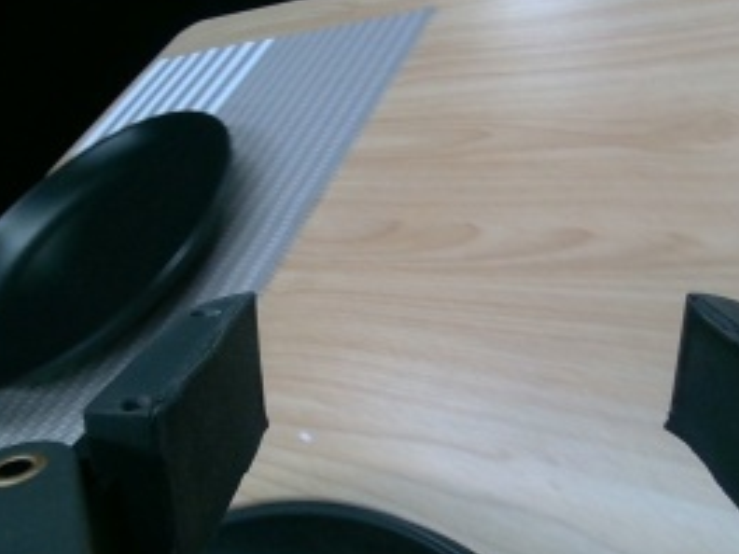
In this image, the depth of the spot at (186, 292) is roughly 33.2 cm.
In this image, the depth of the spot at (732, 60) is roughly 25.8 cm.
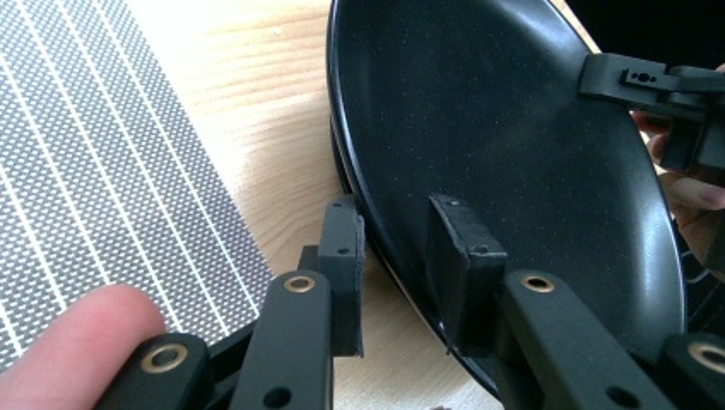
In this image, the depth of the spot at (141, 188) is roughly 13.8 cm.
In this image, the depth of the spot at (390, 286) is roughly 17.5 cm.
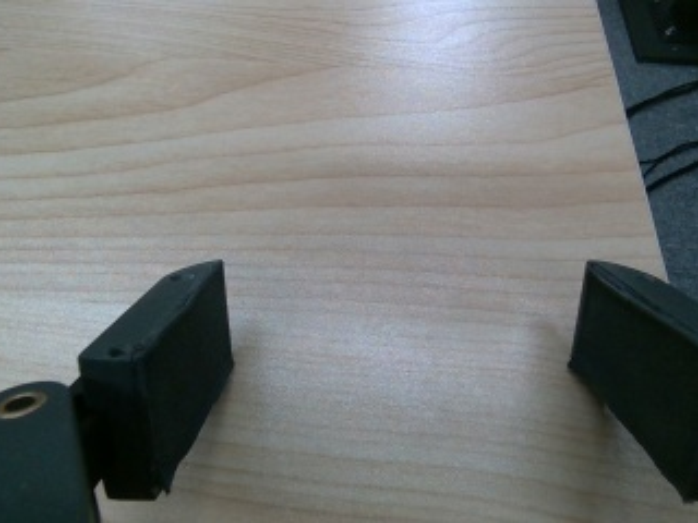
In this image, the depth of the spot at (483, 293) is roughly 11.1 cm.
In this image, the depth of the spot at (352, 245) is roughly 11.9 cm.
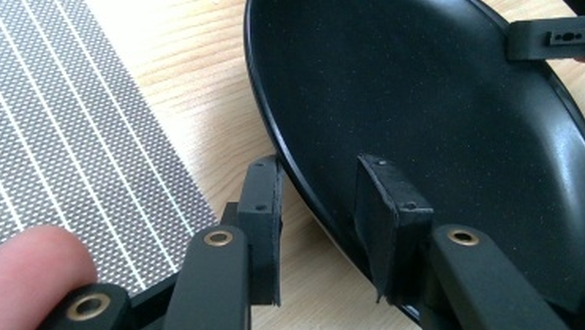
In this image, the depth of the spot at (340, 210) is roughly 11.6 cm.
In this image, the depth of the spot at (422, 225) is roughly 7.4 cm.
